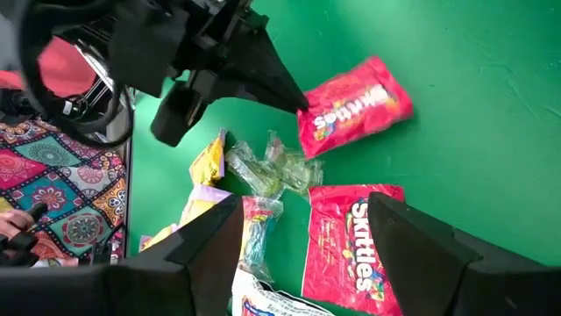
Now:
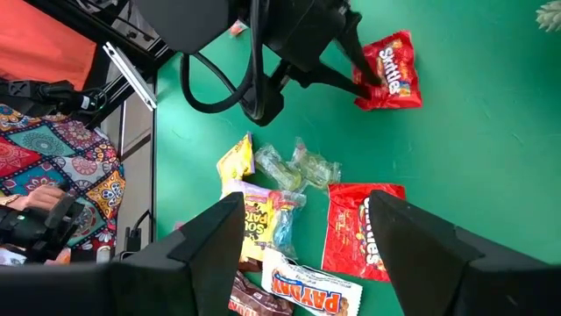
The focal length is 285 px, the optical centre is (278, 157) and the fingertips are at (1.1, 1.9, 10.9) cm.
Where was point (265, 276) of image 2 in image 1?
[235, 304]
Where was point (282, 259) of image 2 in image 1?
[253, 283]
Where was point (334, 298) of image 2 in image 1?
out of view
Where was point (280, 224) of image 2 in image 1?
[251, 238]
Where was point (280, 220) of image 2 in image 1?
[252, 234]
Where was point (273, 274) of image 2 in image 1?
[242, 302]
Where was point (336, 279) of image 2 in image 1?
[318, 311]
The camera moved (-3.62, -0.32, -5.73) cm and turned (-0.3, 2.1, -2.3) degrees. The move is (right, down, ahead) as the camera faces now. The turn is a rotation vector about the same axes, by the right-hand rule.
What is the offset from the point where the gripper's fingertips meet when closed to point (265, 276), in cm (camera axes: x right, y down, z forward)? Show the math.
Match in image 1: (235, 304)
Lens distortion: small
Without the rotation = (235, 304) rotated by (0.3, -2.1, 2.3) degrees = (219, 301)
Disparity in x = 219 − 265 = -46 px
Pixels from centre = 219 − 278 = -59 px
Depth = (focal length × move right − pixels from centre × move ahead) / disparity = (285 × (-3.62) − (-59) × (-5.73)) / (-46) = (-1031.7 − 338.07) / (-46) = -1369.77 / (-46) = 29.8 cm
Right of the camera = (x − centre x) × depth / focal length = (265 − 278) × 29.8 / 285 = -1.4 cm
Down from the camera = (y − centre y) × depth / focal length = (276 − 157) × 29.8 / 285 = 12.4 cm
Offset = (right, down, depth) − fingertips = (-1.4, 12.4, 29.8) − (1.1, 1.9, 10.9) = (-2.5, 10.5, 18.9) cm
Between the fingers? no
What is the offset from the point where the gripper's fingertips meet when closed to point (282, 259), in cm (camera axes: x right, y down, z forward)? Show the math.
Match in image 1: (253, 283)
Lens distortion: small
Without the rotation = (253, 283) rotated by (0.3, -2.1, 2.3) degrees = (237, 280)
Disparity in x = 237 − 282 = -45 px
Pixels from centre = 237 − 278 = -41 px
Depth = (focal length × move right − pixels from centre × move ahead) / disparity = (285 × (-3.62) − (-41) × (-5.73)) / (-45) = (-1031.7 − 234.93) / (-45) = -1266.63 / (-45) = 28.1 cm
Right of the camera = (x − centre x) × depth / focal length = (282 − 278) × 28.1 / 285 = 0.4 cm
Down from the camera = (y − centre y) × depth / focal length = (259 − 157) × 28.1 / 285 = 10.1 cm
Offset = (right, down, depth) − fingertips = (0.4, 10.1, 28.1) − (1.1, 1.9, 10.9) = (-0.7, 8.2, 17.2) cm
Between the fingers? no
